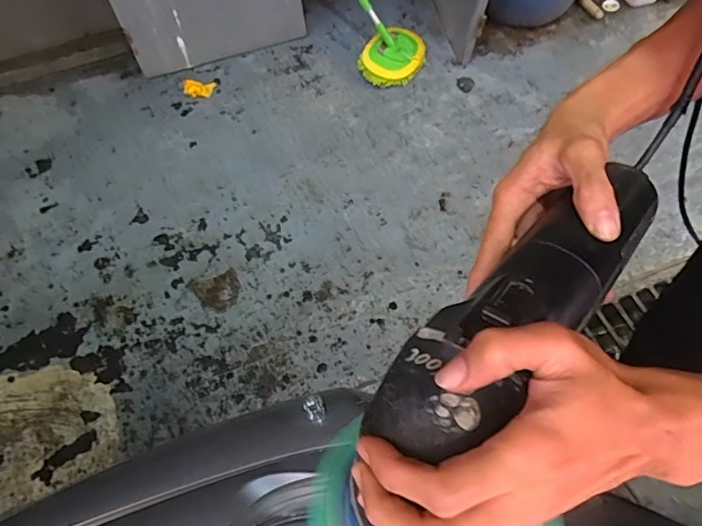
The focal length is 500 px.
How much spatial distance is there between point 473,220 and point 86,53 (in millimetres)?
1337

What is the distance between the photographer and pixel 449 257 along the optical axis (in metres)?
1.30

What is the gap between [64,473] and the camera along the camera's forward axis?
1.06m

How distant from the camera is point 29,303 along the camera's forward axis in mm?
1252

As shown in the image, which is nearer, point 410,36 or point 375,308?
point 375,308

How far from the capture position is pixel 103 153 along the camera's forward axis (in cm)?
149.6

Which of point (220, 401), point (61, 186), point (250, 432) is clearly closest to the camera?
point (250, 432)

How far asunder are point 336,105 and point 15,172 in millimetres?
990

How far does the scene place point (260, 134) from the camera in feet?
4.94

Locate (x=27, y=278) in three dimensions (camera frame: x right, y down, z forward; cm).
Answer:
(-84.5, 4.0, 129.2)

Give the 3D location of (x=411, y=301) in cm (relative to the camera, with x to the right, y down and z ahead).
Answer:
(15.1, 9.6, 123.2)

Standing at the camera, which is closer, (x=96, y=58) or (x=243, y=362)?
(x=243, y=362)

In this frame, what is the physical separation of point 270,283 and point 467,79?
3.029 feet

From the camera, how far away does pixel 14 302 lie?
49.60 inches

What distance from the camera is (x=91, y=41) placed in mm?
1571

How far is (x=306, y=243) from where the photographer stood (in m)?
1.31

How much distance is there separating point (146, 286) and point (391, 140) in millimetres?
799

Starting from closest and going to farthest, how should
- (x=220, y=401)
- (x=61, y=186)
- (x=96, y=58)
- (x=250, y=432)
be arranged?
(x=250, y=432) → (x=220, y=401) → (x=61, y=186) → (x=96, y=58)

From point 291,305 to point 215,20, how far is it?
975mm

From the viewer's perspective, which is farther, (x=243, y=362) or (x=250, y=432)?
(x=243, y=362)

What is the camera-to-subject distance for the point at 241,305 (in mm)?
1238

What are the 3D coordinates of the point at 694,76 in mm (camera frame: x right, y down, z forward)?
(244, -133, 352)

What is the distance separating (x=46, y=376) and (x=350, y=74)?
1.23m
